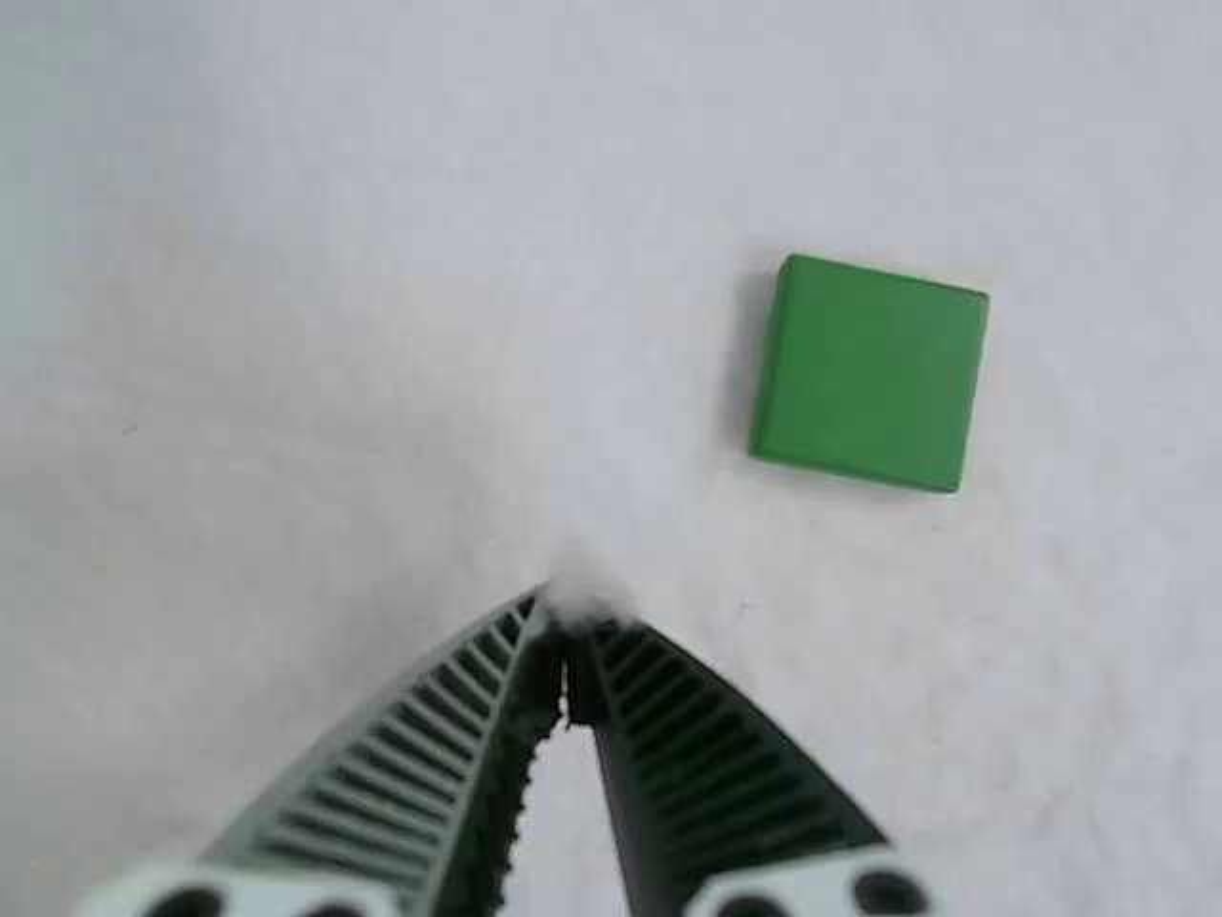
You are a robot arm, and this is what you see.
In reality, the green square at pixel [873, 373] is 0.035 m wide.
